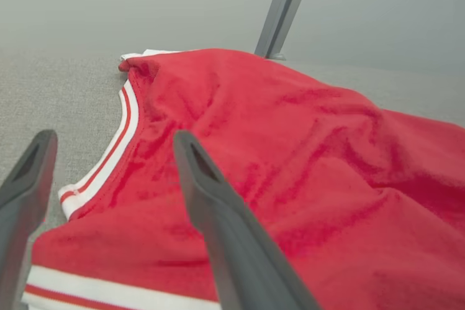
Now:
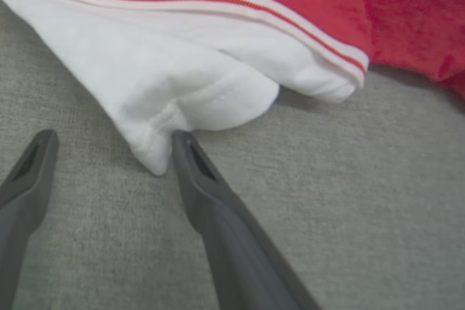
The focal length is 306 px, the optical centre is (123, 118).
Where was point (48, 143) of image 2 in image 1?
on the gripper
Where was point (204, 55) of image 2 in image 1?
out of view
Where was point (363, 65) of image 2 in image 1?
out of view
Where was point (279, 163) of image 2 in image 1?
out of view
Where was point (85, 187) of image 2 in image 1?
out of view
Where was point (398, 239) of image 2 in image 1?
out of view
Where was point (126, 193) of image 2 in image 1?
out of view
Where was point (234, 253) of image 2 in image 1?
on the gripper
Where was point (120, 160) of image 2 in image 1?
out of view
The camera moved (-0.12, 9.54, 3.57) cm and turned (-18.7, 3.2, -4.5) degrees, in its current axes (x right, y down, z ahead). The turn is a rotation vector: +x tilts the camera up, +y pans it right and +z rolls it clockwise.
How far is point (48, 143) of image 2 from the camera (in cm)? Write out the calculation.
Match in image 1: it moves with the camera, so can't triangulate
Depth by eye ≈ 9.2 cm
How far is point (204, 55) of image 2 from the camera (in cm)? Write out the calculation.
Match in image 1: out of view, so can't triangulate
Depth by eye ≈ 9.7 cm
